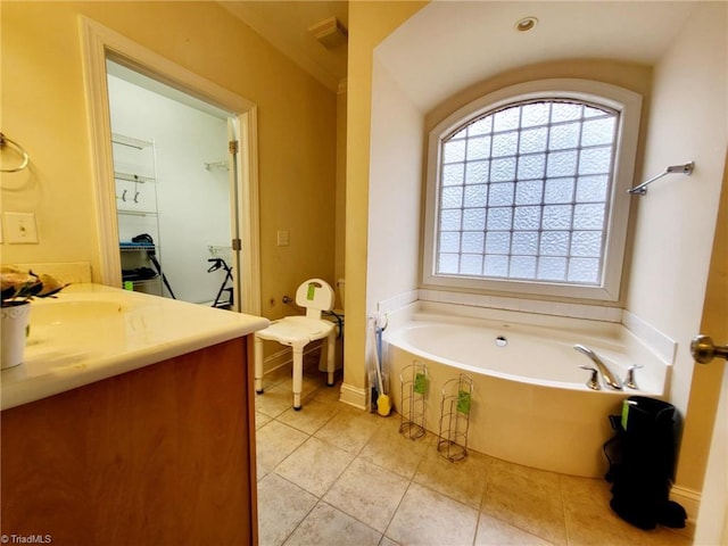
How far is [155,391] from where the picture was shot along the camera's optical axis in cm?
60

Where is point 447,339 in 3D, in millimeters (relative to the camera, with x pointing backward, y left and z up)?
(-2268, -659, -524)

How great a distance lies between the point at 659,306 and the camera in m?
1.47

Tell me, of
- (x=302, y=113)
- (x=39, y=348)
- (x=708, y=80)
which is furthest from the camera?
(x=302, y=113)

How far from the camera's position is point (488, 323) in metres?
2.29

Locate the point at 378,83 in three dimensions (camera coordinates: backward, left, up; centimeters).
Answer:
(-176, -9, 116)

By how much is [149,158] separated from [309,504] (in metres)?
3.61

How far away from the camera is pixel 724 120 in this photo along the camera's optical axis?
1088mm

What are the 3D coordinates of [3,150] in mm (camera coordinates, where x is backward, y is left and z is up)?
(-1137, 1422, 483)

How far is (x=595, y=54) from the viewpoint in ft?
6.08

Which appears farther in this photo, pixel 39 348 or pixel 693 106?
pixel 693 106

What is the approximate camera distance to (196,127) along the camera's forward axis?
3.48 metres

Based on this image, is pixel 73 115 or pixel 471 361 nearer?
pixel 73 115

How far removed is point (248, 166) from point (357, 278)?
1.18 m

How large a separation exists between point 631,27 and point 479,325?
1.98 meters

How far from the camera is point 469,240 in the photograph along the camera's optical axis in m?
2.47

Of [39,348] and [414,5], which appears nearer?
[39,348]

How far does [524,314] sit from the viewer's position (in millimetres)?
2213

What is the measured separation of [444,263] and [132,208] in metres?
3.23

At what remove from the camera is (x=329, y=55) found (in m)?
2.40

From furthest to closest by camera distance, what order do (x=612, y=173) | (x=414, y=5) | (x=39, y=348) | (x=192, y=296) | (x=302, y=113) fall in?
(x=192, y=296)
(x=302, y=113)
(x=612, y=173)
(x=414, y=5)
(x=39, y=348)

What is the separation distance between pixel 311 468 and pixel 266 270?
4.75ft

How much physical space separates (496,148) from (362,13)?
4.42 feet
